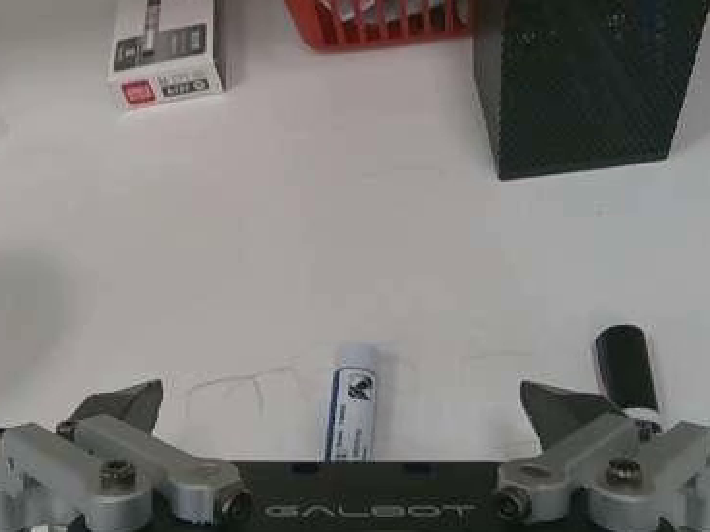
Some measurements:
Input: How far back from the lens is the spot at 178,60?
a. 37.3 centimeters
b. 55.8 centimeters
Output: a
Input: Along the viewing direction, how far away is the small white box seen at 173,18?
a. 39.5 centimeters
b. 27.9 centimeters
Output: a
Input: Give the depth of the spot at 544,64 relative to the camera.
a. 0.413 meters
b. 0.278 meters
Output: b
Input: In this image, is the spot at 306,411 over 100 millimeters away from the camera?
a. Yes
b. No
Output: a
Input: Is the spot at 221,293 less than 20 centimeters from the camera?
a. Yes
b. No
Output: b
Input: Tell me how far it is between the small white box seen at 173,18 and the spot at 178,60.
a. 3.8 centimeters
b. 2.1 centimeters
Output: a
